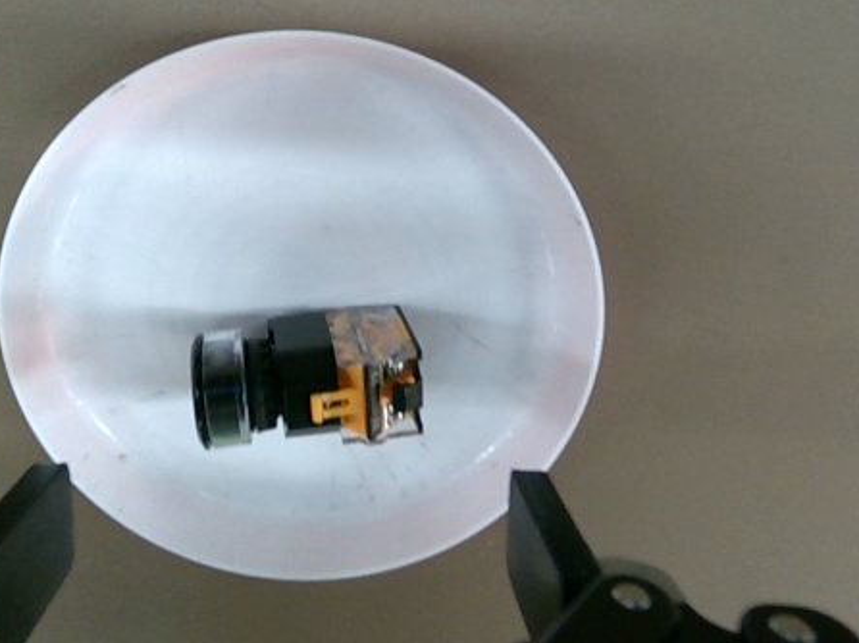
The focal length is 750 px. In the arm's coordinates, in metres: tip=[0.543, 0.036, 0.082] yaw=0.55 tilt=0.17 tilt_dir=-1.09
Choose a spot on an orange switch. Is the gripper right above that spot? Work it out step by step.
Orange switch: pixel (303, 384)
Where the gripper would land: (307, 375)
Gap right in the picture ≈ -0.002 m
Gap up in the picture ≈ -0.003 m
Picture right, in the arm's axes = (cos(yaw), sin(yaw)) = (cos(0.55), sin(0.55)) = (0.853, 0.523)
Picture up, in the arm's axes = (-sin(yaw), cos(yaw)) = (-0.523, 0.853)
Move = gap right × picture right + gap up × picture up = -0.002 × (0.853, 0.523) + (-0.003) × (-0.523, 0.853) = (0.000, -0.004) m
New position = tip + move = (0.543, 0.036) + (0.000, -0.004) = (0.543, 0.032) m
Length of the move = √(0.000² + (-0.004)²) = 0.004 m
Lined up (within 0.02 m)? 0.004 < 0.02, so yes
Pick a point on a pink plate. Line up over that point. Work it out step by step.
Pink plate: pixel (303, 137)
Where the gripper would land: (307, 375)
Gap right in the picture ≈ -0.002 m
Gap up in the picture ≈ 0.062 m
Picture right, in the arm's axes = (cos(yaw), sin(yaw)) = (cos(0.55), sin(0.55)) = (0.853, 0.523)
Picture up, in the arm's axes = (-sin(yaw), cos(yaw)) = (-0.523, 0.853)
Move = gap right × picture right + gap up × picture up = -0.002 × (0.853, 0.523) + 0.062 × (-0.523, 0.853) = (-0.034, 0.052) m
New position = tip + move = (0.543, 0.036) + (-0.034, 0.052) = (0.509, 0.088) m
Length of the move = √((-0.034)² + 0.052²) = 0.062 m
Already lined up (within 0.02 m)? 0.062 ≥ 0.02, so no
